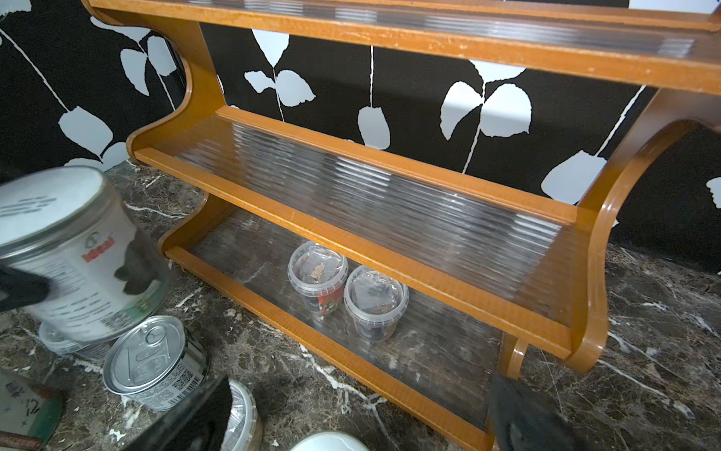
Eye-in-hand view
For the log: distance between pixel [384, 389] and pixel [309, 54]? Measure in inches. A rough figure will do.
22in

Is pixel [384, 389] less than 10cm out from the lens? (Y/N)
N

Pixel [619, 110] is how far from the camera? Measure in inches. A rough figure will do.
14in

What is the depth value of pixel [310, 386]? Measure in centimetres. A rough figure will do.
30cm

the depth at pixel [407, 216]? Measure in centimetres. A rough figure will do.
26cm

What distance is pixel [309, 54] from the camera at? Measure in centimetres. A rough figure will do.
53cm

